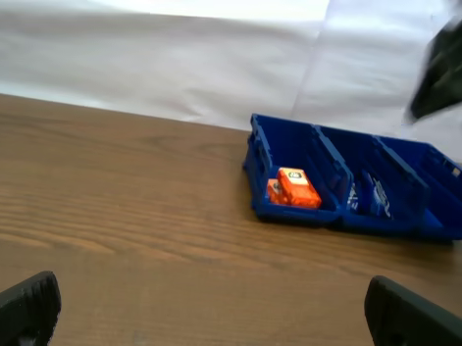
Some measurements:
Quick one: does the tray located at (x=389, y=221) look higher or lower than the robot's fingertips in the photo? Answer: higher
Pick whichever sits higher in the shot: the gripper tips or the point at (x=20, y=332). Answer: the gripper tips
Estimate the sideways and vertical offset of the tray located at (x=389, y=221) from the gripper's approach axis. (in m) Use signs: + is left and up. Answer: -0.208, -0.147
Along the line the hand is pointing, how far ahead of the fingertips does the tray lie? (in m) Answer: 0.265
